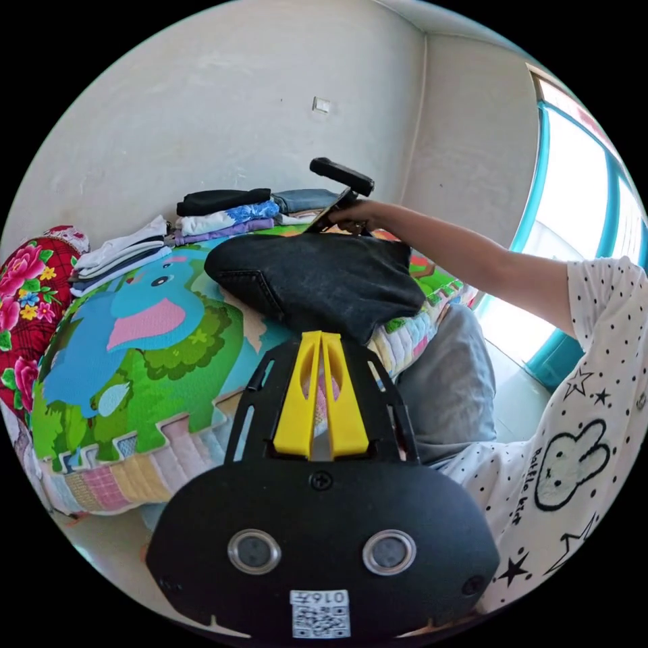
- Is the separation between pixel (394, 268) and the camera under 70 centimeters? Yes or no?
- Yes
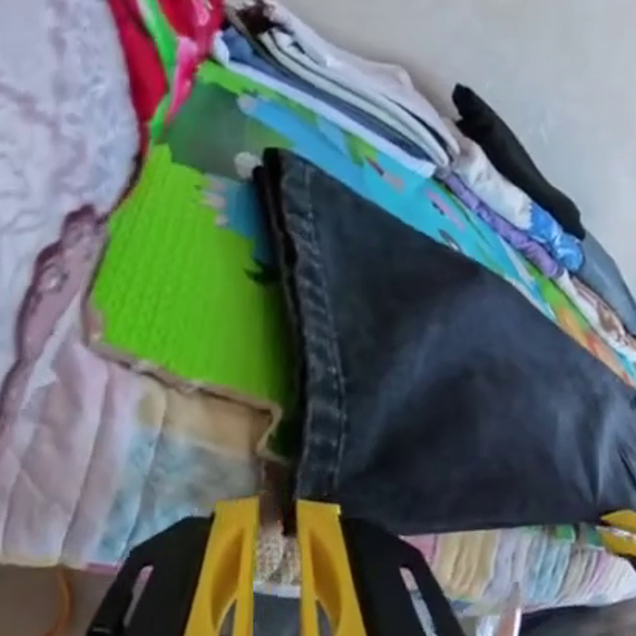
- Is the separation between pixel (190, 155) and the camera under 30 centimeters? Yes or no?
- No
